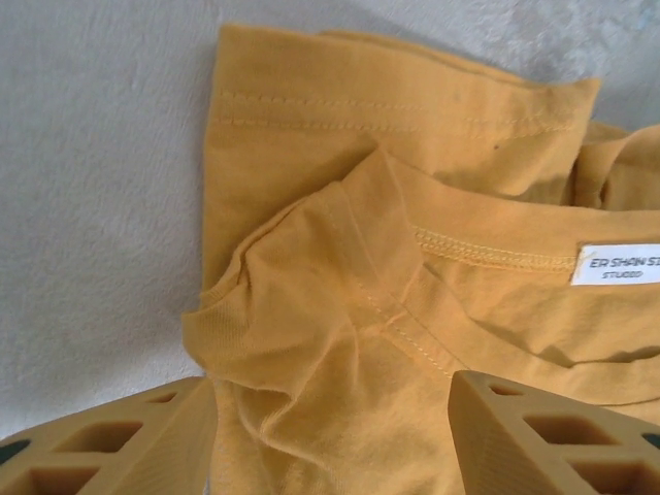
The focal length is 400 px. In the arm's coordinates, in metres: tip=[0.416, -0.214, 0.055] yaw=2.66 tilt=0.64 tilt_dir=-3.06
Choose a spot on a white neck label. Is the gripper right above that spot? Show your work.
White neck label: pixel (619, 264)
Where the gripper would land: (305, 373)
Error right in the picture ~ 0.131 m
Error up in the picture ~ 0.019 m
Picture right, in the arm's axes = (cos(yaw), sin(yaw)) = (cos(2.66), sin(2.66)) = (-0.886, 0.463)
Picture up, in the arm's axes = (-sin(yaw), cos(yaw)) = (-0.463, -0.886)
Move = error right * picture right + error up * picture up = 0.131 * (-0.886, 0.463) + 0.019 * (-0.463, -0.886) = (-0.125, 0.044) m
Goal = tip + move = (0.416, -0.214) + (-0.125, 0.044) = (0.291, -0.170) m
Length of the move = sqrt((-0.125)**2 + 0.044**2) = 0.133 m
Lined up (within 0.02 m)? 0.133 >= 0.02, so no
